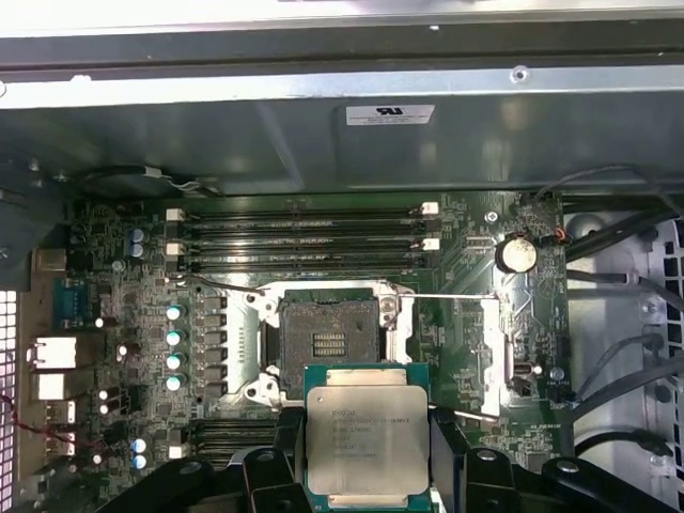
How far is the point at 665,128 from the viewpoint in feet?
0.520

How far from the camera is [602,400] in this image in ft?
0.690

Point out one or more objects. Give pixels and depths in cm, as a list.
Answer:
- cpu cover (495, 359): 20.5 cm
- thin lever rod (449, 296): 25.4 cm

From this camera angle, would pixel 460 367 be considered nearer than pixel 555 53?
No

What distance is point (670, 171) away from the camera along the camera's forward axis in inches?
8.88

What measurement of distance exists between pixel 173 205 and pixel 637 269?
11.65 inches

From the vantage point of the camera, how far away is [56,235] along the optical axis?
245 millimetres

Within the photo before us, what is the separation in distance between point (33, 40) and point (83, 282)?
0.594 ft

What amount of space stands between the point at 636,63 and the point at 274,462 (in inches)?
5.47

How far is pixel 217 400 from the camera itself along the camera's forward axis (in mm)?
254

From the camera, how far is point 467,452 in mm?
114

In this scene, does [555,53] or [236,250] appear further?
[236,250]

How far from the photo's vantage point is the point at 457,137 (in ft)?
0.568

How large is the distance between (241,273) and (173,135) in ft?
0.351

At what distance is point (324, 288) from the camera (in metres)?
0.255

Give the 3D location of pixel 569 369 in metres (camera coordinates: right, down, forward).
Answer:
(0.137, 0.064, 0.250)

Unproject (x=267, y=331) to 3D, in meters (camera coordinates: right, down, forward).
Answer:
(-0.043, 0.042, 0.254)

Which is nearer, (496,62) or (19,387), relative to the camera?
(496,62)
